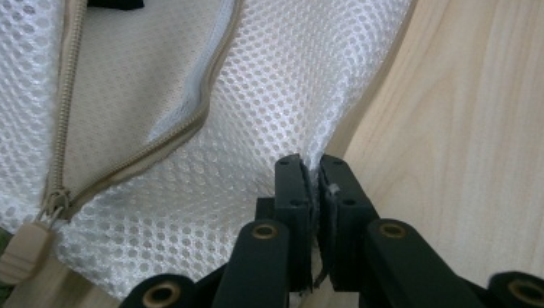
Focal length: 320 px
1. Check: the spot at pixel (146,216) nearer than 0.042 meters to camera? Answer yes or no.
No
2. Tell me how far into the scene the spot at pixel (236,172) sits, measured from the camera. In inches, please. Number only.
3.8
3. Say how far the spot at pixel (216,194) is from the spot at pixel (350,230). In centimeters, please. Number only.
4.2
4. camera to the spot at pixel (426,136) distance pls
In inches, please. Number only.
4.6
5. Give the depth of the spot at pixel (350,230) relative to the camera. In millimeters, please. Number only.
73
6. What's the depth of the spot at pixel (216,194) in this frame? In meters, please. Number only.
0.095
